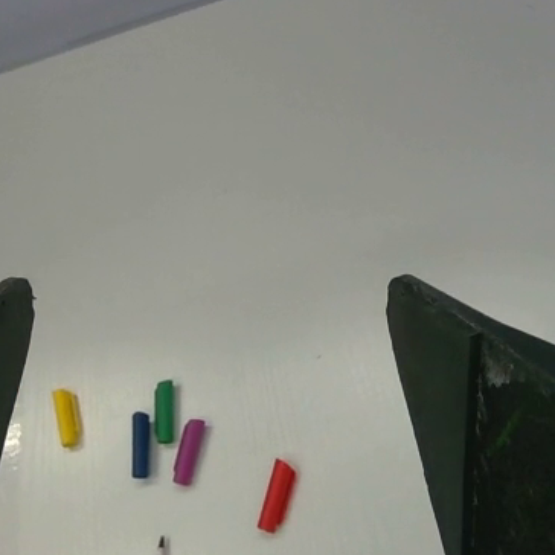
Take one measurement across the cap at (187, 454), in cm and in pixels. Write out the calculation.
Actual size ≈ 4.1 cm
Edge pixels: (180, 485), (197, 420)
Size in the image = sqrt((197 - 180)^2 + (485 - 420)^2) = 67 px
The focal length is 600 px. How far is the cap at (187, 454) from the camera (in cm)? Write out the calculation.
Depth = focal length * actual size / size in the image = 600 * 4.1 / 67 = 36.7 cm
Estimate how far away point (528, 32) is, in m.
0.495
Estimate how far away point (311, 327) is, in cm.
42.0
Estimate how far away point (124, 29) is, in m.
0.682
